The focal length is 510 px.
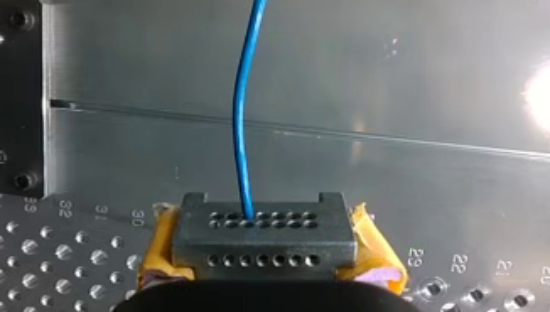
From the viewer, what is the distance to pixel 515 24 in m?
0.221

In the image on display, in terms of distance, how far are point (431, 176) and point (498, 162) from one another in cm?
2.9

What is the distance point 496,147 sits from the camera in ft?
0.761

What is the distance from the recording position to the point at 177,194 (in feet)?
0.839

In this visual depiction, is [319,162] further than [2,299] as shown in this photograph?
No

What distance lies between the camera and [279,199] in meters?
0.249

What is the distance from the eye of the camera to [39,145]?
0.834 ft

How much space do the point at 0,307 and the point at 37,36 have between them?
0.508 feet

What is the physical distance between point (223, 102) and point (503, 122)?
126mm

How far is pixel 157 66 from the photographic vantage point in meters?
0.243

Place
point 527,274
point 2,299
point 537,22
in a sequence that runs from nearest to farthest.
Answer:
point 537,22
point 527,274
point 2,299

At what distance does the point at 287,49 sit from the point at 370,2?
41 millimetres

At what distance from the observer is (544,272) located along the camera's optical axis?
9.48 inches

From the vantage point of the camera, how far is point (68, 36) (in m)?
0.245

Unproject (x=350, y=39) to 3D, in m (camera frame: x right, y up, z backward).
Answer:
(0.034, 0.052, -0.230)

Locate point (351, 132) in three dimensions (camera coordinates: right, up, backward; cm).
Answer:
(3.6, 1.1, -23.8)

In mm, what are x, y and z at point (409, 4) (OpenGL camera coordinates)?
(58, 66, -224)

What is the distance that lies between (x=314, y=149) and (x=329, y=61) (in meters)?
0.041

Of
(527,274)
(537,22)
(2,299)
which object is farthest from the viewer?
(2,299)

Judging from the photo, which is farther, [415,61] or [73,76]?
[73,76]

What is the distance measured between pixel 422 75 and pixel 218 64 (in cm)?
9.3

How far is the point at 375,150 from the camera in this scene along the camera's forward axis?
23.9 centimetres
